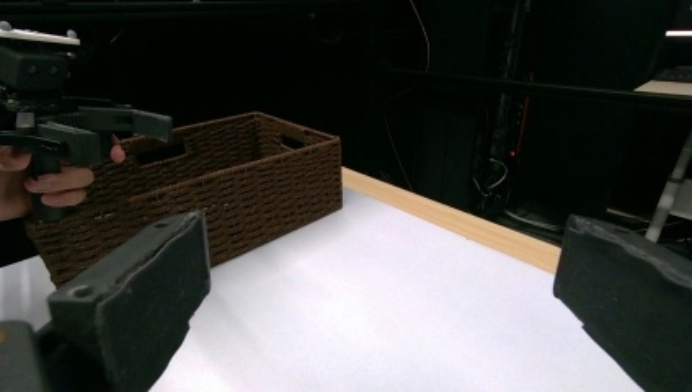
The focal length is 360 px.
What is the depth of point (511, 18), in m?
1.466
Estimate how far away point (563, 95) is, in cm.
94.8
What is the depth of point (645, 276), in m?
0.064
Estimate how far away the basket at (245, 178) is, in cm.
42.6
